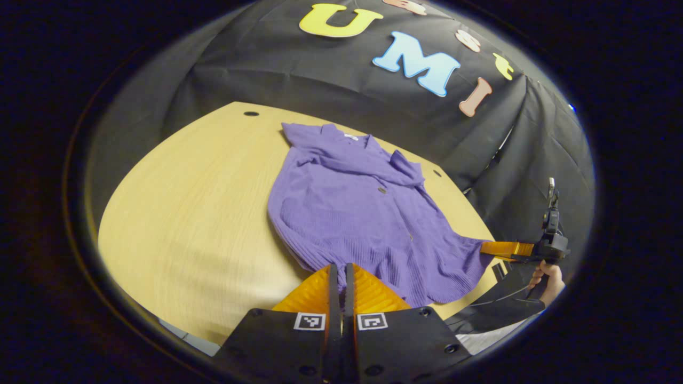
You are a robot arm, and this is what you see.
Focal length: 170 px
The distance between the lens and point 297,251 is 177 mm.
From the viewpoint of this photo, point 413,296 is 187 mm away.
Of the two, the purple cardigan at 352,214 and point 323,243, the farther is the purple cardigan at 352,214.
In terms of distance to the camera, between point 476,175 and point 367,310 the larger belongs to point 476,175.
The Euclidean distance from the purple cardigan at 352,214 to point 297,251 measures 141 mm.
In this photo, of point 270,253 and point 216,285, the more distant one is point 270,253.
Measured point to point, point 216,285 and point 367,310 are 175 mm apart.
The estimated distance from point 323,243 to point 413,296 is 160 mm.
